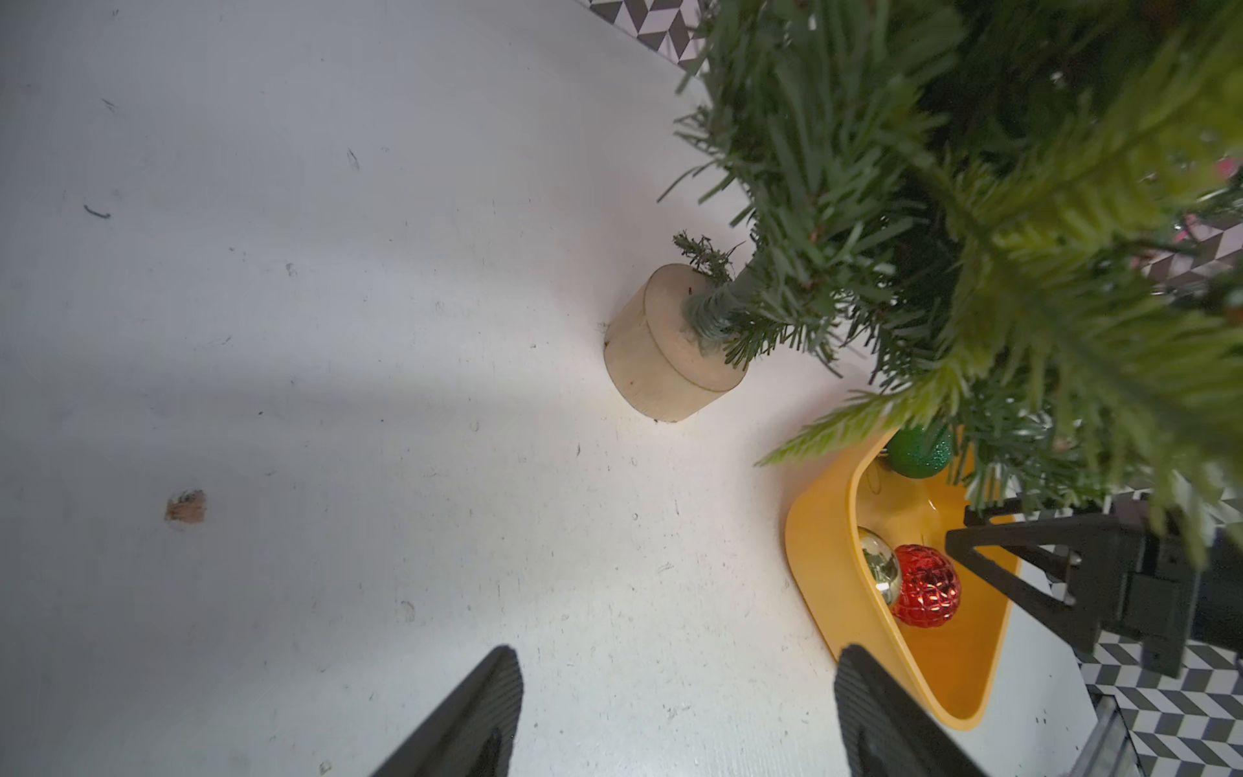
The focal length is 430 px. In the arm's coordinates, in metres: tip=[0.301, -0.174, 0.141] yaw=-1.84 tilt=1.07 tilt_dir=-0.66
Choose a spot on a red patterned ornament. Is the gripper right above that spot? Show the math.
Red patterned ornament: pixel (926, 605)
Where the gripper would land: (484, 654)
Error right in the picture ≈ 0.306 m
Error up in the picture ≈ 0.029 m
Picture right, in the arm's axes = (cos(yaw), sin(yaw)) = (cos(-1.84), sin(-1.84)) = (-0.266, -0.964)
Picture up, in the arm's axes = (-sin(yaw), cos(yaw)) = (0.964, -0.266)
Move = error right × picture right + error up × picture up = 0.306 × (-0.266, -0.964) + 0.029 × (0.964, -0.266) = (-0.053, -0.303) m
New position = tip + move = (0.301, -0.174) + (-0.053, -0.303) = (0.248, -0.477) m
Distance to move = √((-0.053)² + (-0.303)²) = 0.308 m
Lined up (within 0.02 m)? 0.308 ≥ 0.02, so no
